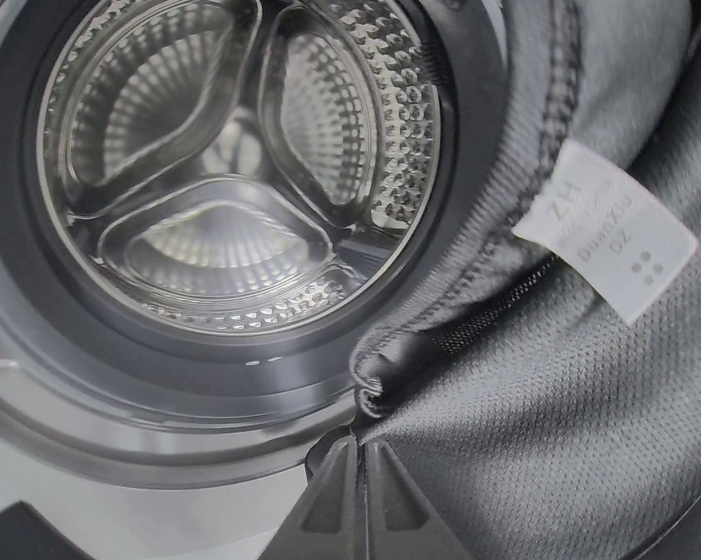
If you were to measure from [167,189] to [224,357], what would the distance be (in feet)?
0.88

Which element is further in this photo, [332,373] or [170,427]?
[332,373]

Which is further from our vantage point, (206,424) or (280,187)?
(280,187)

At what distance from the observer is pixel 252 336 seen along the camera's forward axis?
20.5 cm

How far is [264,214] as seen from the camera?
1.265 ft

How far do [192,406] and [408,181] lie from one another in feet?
1.32

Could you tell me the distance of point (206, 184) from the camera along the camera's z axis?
31.1 cm

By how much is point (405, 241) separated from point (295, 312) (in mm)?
242

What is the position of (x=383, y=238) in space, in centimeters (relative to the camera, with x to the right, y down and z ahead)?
(5.5, -7.2, 42.1)

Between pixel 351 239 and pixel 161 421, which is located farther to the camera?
pixel 351 239

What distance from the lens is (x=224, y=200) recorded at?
0.34m

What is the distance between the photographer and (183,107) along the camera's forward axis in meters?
0.25

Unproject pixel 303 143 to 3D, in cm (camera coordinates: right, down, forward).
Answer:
(-7.4, -21.6, 36.4)

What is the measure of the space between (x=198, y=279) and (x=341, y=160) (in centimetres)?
31.6

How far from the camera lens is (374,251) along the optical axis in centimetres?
38.3

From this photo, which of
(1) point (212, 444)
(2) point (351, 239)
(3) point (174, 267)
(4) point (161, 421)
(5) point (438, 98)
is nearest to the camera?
(4) point (161, 421)

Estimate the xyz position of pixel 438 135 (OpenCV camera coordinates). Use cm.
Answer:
(8.2, -13.9, 21.1)

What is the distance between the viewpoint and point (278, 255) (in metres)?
0.43

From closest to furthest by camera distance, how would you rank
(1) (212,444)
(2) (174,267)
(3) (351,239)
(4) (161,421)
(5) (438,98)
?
(4) (161,421) < (1) (212,444) < (5) (438,98) < (2) (174,267) < (3) (351,239)

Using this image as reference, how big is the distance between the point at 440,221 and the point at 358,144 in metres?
0.28

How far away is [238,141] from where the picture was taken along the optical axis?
1.007 ft

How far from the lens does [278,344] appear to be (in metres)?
0.21

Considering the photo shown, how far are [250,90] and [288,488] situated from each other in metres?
0.49
